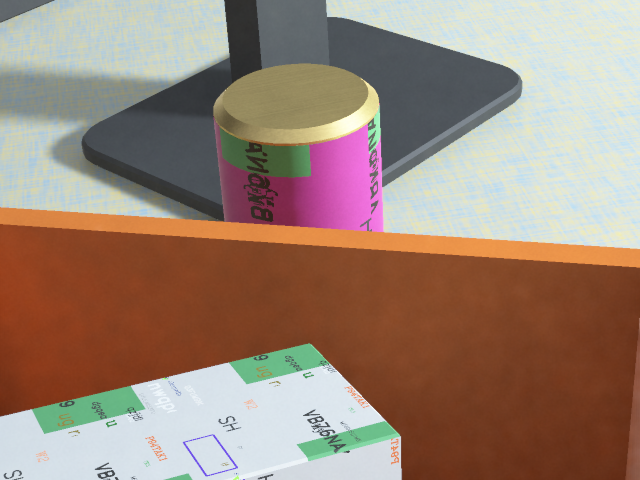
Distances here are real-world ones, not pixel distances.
(1) Between the spot at pixel (189, 448) and the spot at pixel (69, 352), how far is it? Tell me briefly.
Solution: Straight line: 5.7 inches.
(2) How far does the spot at pixel (507, 304) lie from the point of view of this shot? Answer in a sentence.
Solution: That's 17.6 inches.
(3) What is the direct line distance between the spot at pixel (548, 82) and the spot at pixel (507, 304)? Tell me briefly.
Solution: About 15.3 inches apart.
(4) From this vantage point, how far off is the spot at pixel (548, 82)? Answer in a sentence.
Solution: It's about 31.9 inches away.
